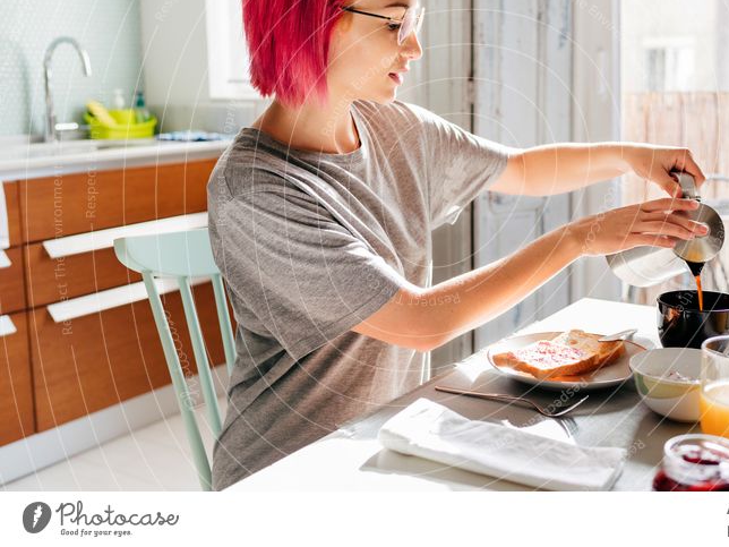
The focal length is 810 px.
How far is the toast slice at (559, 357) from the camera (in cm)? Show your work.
Opposite edges: (490, 359), (625, 340)
Physical size ≈ 14.0 cm
Size in pixels = sqrt((625 - 490)^2 + (359 - 340)^2) = 136 px
Distance = focal length * physical size / size in pixels = 810 * 14.0 / 136 = 83.4 cm
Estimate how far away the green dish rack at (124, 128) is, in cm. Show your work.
Opposite edges: (86, 126), (157, 122)
Physical size ≈ 21.3 cm
Size in pixels = sqrt((157 - 86)^2 + (126 - 122)^2) = 71 px
Distance = focal length * physical size / size in pixels = 810 * 21.3 / 71 = 243.0 cm
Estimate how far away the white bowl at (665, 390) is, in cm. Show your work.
Opposite edges: (676, 348), (676, 422)
Physical size ≈ 6.7 cm
Size in pixels = 422 - 348 = 74 px
Distance = focal length * physical size / size in pixels = 810 * 6.7 / 74 = 73.3 cm
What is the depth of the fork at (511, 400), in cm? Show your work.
Opposite edges: (435, 391), (586, 401)
Physical size ≈ 14.5 cm
Size in pixels = sqrt((586 - 435)^2 + (401 - 391)^2) = 151 px
Distance = focal length * physical size / size in pixels = 810 * 14.5 / 151 = 77.8 cm
